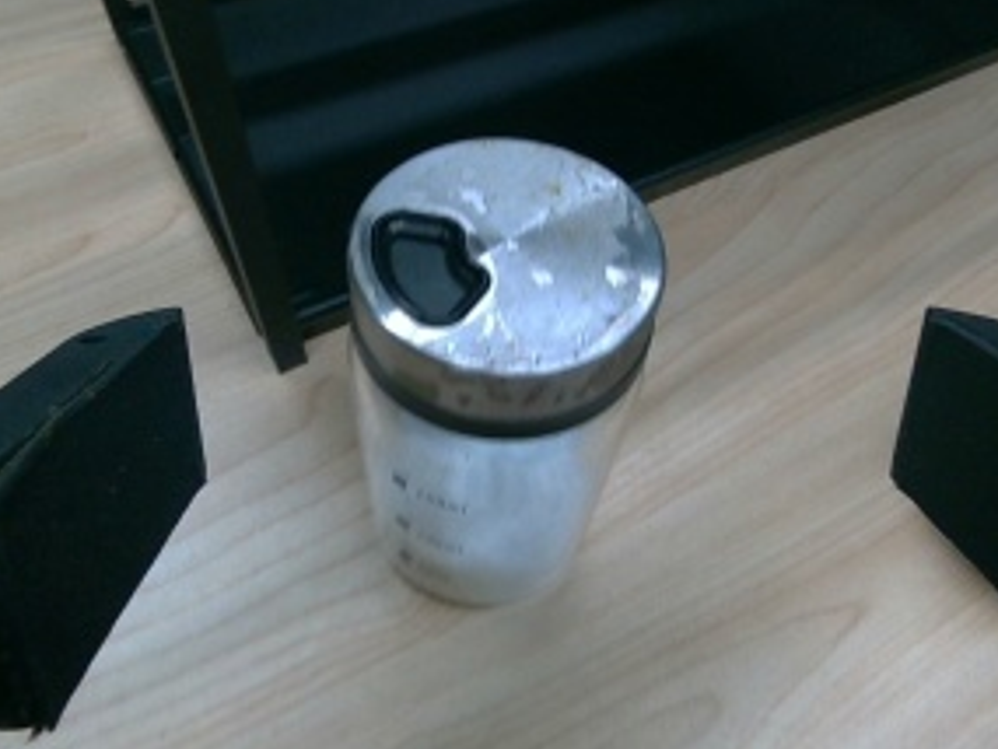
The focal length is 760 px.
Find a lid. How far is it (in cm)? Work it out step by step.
Position in the image: (506, 246)
Edge pixels: (351, 287), (660, 287)
Span in the image = 660 − 351 = 309 px
Physical span ≈ 4.9 cm
Distance from the camera = focal length × physical span / span in the image = 760 × 4.9 / 309 = 12.1 cm
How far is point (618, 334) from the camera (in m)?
0.117
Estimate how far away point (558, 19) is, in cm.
33.9
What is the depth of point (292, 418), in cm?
21.5
